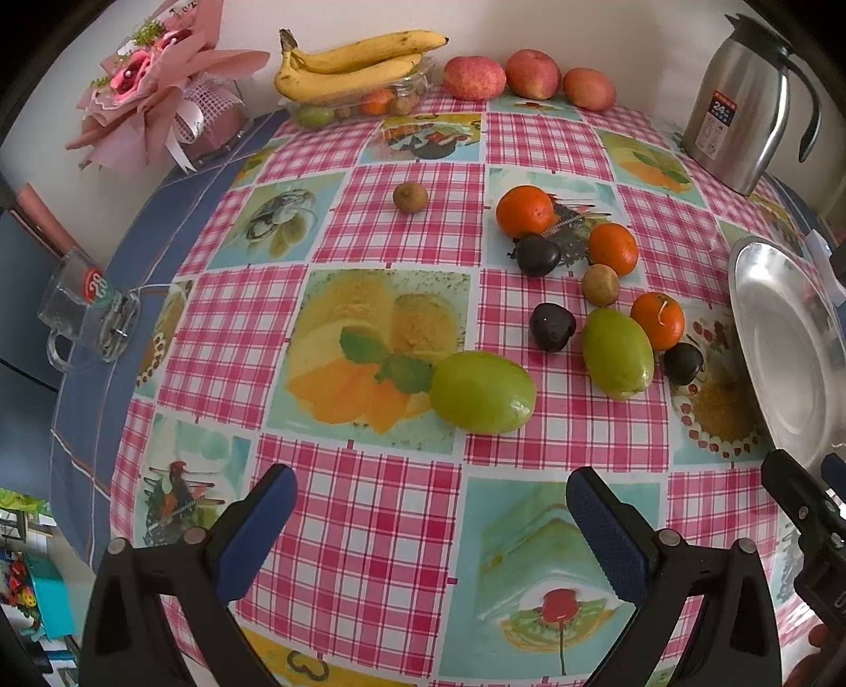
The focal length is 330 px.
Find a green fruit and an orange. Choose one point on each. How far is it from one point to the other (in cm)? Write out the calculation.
Green fruit: at (480, 392), depth ≈ 14.2 cm
Orange: at (659, 316), depth ≈ 14.5 cm
Gap in the image plane ≈ 11.2 cm
Depth gap = 14.5 - 14.2 = 0.3 cm
Straight-line distance = sqrt(gap in the image plane^2 + depth gap^2) = sqrt(11.2^2 + 0.3^2) = 11.2 cm
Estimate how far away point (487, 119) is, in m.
0.273
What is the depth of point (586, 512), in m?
0.085
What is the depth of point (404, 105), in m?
0.281
